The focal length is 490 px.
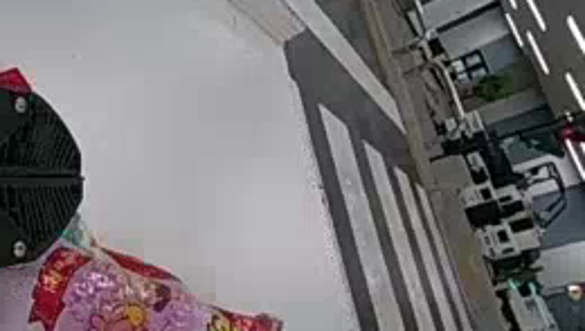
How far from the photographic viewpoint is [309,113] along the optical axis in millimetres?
3328

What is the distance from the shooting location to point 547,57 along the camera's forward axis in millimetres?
11603

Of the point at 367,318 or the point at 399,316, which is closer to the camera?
the point at 367,318

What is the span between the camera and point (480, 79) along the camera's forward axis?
15382 mm

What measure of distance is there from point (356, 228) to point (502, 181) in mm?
7330

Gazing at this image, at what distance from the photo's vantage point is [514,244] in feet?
28.995

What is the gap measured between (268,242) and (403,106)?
6680 mm

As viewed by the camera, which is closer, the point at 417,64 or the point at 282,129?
the point at 282,129

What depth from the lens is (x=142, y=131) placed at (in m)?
0.355

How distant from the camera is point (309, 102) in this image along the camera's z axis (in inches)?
134.35

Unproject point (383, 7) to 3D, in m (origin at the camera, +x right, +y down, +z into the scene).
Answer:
(1.475, -2.613, 8.376)

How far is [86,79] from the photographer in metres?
0.319

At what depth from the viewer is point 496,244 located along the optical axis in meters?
8.788

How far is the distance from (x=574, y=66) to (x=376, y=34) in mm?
4512

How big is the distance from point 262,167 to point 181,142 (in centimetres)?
13.1

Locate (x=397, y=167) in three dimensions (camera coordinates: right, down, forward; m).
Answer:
(1.081, 0.026, 5.333)

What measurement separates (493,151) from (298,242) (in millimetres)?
9995

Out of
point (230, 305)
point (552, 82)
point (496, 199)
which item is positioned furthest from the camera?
point (552, 82)

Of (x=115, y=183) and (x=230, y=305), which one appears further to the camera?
(x=230, y=305)

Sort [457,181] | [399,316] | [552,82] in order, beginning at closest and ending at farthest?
[399,316], [457,181], [552,82]

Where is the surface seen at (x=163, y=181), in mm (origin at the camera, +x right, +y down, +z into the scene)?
(-97, 12, 355)

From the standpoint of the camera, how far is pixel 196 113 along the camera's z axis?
43.5 centimetres

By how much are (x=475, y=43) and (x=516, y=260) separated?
8.659 metres
